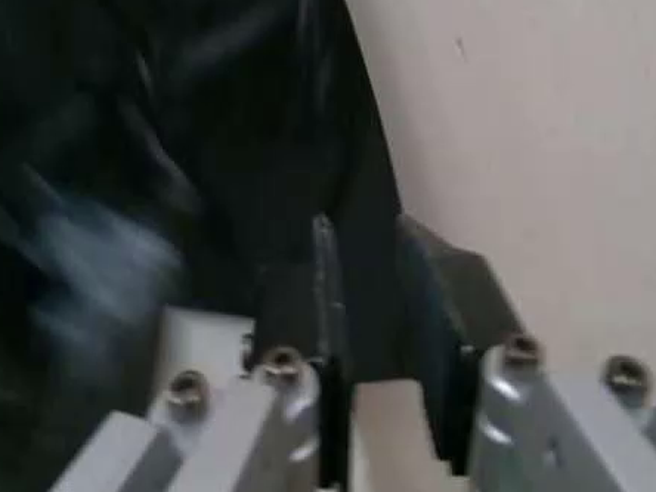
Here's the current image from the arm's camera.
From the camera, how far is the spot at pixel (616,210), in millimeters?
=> 322 millimeters.
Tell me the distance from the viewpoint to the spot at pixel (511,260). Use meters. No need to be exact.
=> 0.35 meters.
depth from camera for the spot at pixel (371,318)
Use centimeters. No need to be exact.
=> 33 centimeters.
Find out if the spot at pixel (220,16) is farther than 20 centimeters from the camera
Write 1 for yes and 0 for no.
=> 1
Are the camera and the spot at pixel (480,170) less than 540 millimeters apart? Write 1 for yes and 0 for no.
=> 1
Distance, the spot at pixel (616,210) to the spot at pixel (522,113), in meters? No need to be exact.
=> 0.08 meters.
